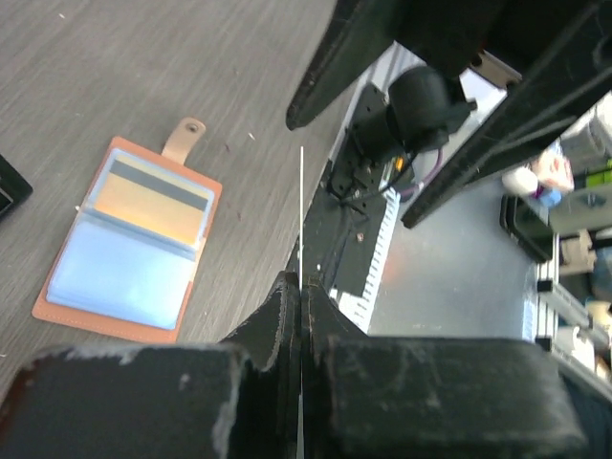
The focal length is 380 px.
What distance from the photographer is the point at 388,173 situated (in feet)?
1.707

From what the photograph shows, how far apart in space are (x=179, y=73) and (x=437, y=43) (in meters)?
0.287

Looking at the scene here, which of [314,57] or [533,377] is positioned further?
[314,57]

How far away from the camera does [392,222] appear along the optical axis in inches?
20.17

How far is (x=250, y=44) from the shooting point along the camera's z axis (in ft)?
1.435

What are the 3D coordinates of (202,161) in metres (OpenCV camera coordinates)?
(-0.103, -0.069, 0.368)

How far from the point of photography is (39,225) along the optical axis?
278 millimetres

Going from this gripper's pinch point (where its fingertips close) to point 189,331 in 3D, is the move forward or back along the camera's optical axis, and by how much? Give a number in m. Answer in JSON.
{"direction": "forward", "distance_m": 0.176}

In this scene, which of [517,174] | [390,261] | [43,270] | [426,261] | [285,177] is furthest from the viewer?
[517,174]

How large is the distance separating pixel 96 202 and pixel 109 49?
0.484 ft

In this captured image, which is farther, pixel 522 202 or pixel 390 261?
pixel 522 202

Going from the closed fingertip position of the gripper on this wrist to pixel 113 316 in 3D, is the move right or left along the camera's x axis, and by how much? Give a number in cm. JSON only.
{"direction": "left", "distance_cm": 14.6}

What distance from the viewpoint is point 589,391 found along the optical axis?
0.722 meters

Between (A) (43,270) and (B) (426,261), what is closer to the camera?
(A) (43,270)

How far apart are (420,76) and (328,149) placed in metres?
0.137

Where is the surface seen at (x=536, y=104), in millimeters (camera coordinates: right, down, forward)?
(74, -41, 119)

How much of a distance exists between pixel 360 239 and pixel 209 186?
0.199m

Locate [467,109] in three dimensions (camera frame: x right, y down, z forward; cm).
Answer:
(16.4, -12.5, 38.1)

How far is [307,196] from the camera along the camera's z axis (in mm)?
435

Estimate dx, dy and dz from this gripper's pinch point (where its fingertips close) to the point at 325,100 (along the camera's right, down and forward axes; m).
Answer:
(0.011, -0.075, 0.013)

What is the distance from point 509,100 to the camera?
122 millimetres

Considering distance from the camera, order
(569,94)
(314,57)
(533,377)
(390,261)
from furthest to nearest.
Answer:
(390,261) → (314,57) → (569,94) → (533,377)

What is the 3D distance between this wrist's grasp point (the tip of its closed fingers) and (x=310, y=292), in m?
0.038

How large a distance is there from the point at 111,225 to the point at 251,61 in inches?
9.87

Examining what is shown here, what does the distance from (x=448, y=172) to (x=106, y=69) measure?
1.081ft

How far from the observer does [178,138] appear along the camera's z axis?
0.344 m

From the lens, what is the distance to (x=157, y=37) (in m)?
0.368
